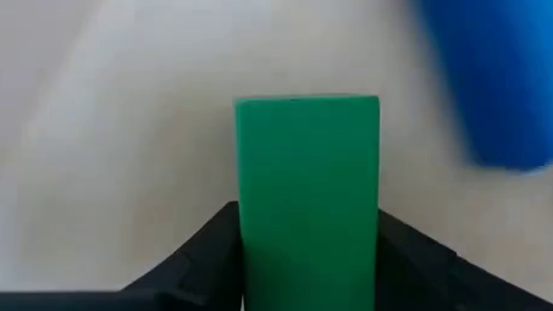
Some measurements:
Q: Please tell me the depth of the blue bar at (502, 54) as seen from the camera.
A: about 11.3 centimeters
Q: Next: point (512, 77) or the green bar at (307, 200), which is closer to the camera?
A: the green bar at (307, 200)
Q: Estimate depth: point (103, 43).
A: about 10.4 centimeters
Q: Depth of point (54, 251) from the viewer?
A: about 10.7 centimeters
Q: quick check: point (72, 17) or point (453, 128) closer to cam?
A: point (72, 17)
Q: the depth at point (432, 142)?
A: about 13.2 centimeters
